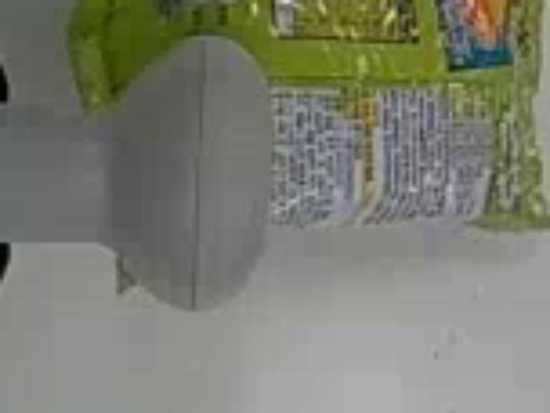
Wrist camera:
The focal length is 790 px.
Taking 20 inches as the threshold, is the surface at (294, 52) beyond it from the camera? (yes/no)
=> No
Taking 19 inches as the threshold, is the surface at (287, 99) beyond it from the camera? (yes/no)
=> No
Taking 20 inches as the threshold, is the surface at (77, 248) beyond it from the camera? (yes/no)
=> No
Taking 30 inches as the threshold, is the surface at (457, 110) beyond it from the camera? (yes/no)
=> No
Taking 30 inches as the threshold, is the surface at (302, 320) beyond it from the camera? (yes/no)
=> No
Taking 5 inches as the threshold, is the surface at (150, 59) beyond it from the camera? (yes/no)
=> Yes
